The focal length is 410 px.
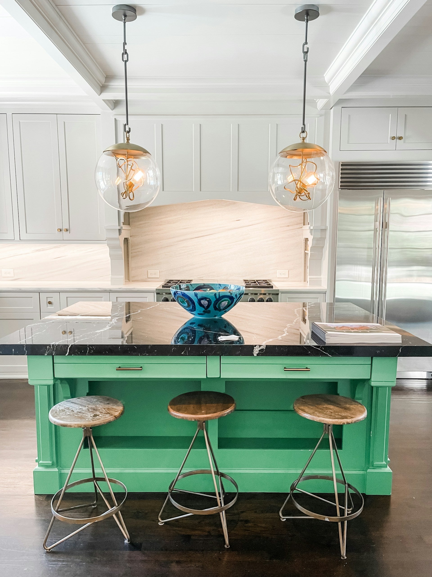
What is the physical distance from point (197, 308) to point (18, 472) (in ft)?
4.74

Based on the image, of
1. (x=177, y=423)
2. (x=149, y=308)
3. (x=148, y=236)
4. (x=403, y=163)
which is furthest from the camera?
(x=148, y=236)

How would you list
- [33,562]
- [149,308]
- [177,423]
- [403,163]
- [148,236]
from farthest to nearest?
[148,236], [403,163], [149,308], [177,423], [33,562]

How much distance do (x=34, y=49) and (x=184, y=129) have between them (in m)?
1.40

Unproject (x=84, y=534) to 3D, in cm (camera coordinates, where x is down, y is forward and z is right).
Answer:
(113, 190, -61)

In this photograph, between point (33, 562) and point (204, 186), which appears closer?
point (33, 562)

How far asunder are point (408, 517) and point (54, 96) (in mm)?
4102

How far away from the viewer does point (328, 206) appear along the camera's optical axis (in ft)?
12.9

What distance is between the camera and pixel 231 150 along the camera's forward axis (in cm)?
401

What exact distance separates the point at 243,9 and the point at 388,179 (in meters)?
2.10

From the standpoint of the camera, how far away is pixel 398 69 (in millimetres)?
3355

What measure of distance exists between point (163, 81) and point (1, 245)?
2.45m

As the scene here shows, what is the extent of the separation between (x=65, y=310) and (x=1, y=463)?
992mm

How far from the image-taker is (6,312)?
13.0 feet

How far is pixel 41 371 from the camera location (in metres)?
1.99

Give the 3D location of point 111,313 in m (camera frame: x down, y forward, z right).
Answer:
(0.15, 2.46, -0.62)

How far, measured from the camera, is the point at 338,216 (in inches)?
152

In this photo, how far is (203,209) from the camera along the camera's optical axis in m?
4.55

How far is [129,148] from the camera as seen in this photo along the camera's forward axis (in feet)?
6.86

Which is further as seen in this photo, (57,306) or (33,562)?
(57,306)

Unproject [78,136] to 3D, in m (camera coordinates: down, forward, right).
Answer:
(-1.47, 4.02, -1.33)

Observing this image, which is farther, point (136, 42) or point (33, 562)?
point (136, 42)

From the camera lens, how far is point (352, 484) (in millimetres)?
2168
